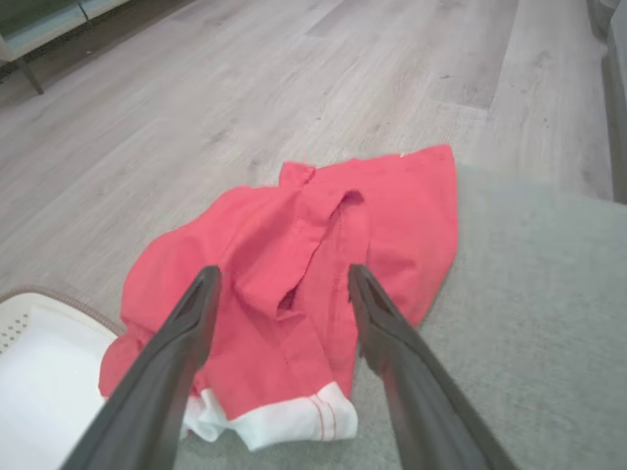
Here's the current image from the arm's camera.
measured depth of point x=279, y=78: 1103 millimeters
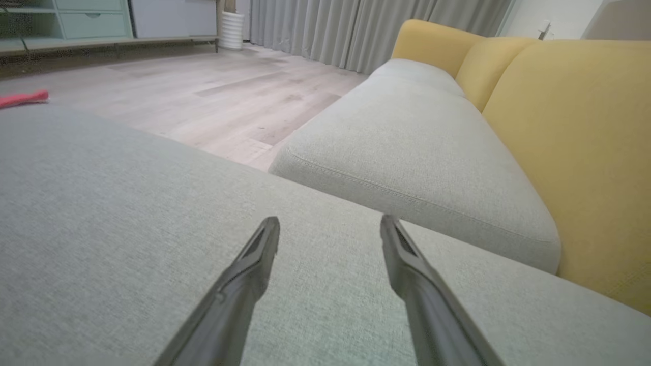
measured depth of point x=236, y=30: 2782 millimeters
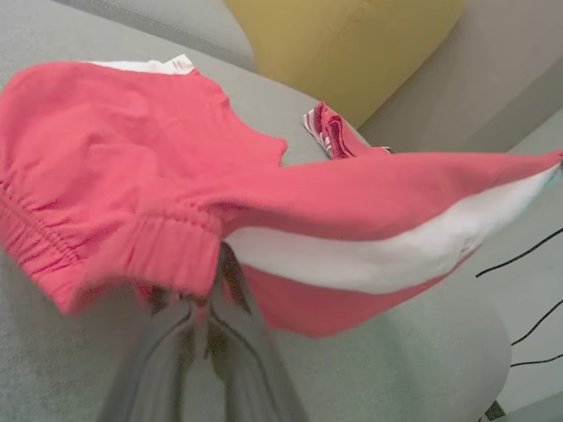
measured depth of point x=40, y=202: 157 millimeters
